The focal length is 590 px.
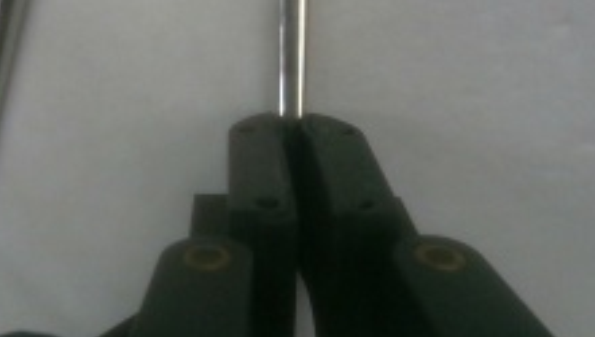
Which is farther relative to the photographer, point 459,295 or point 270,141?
point 270,141

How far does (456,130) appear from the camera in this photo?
0.370 feet

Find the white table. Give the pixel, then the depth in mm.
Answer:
[542,1], 109 mm

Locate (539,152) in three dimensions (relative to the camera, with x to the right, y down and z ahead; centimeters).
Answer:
(4.5, -0.3, 11.5)

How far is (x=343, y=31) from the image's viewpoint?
10.8cm

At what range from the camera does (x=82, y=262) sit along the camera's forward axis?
0.375 feet

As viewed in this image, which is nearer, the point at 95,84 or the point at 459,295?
the point at 459,295

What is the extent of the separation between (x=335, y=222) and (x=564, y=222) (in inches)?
2.55

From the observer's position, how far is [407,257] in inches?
2.73

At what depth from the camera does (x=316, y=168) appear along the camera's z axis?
8.2 cm

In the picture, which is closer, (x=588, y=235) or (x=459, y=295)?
(x=459, y=295)

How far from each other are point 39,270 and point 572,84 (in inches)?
4.26

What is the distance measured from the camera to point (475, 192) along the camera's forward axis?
0.12 metres

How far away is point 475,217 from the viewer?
0.12 m

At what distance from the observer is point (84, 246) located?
0.372 feet

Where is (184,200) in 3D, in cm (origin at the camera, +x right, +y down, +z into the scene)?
(-2.2, 0.6, 11.2)

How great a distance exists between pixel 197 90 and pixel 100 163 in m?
0.02
